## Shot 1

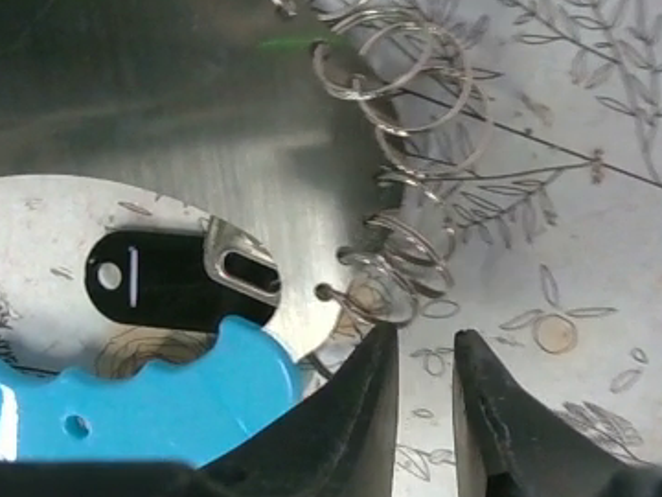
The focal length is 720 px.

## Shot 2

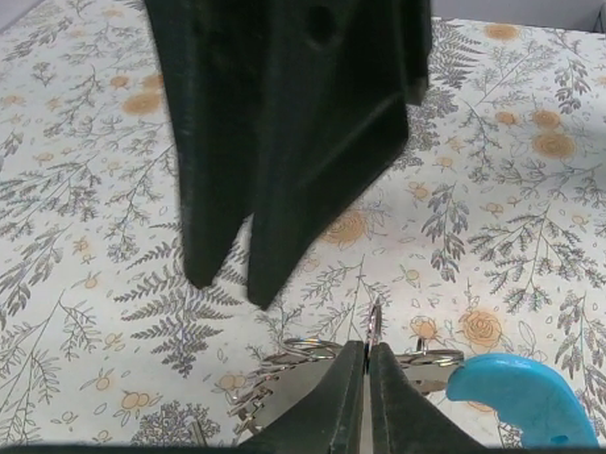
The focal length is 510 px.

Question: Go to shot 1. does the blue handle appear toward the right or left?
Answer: Left

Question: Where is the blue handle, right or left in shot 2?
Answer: Right

